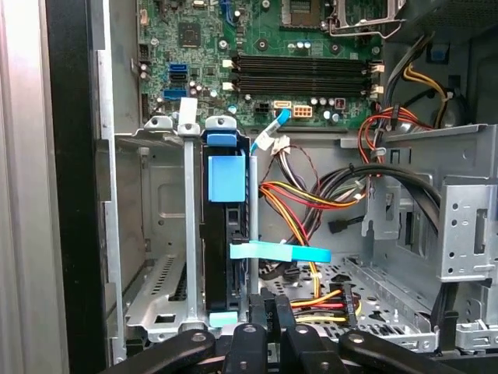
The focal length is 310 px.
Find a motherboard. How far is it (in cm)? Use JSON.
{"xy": [253, 58], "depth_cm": 29.9}
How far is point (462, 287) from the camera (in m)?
0.212
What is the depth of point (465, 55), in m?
0.335
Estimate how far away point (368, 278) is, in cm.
28.1
